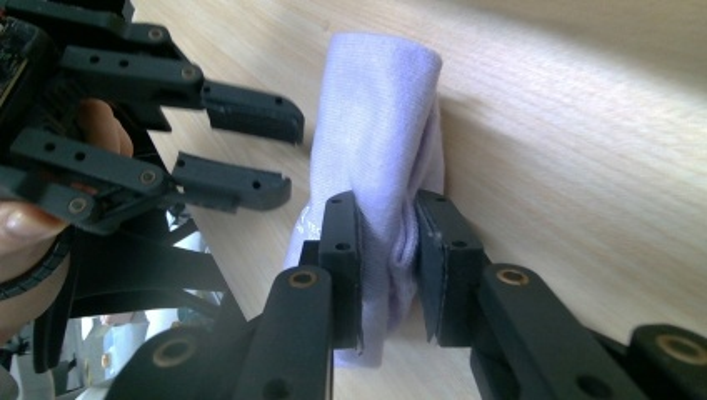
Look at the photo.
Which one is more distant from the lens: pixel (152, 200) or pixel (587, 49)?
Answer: pixel (152, 200)
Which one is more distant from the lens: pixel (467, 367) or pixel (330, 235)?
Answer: pixel (467, 367)
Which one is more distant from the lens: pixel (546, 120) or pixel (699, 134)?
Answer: pixel (546, 120)
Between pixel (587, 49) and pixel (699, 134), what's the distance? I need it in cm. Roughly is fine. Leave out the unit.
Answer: 3
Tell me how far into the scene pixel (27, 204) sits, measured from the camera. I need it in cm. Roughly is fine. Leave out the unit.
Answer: 12
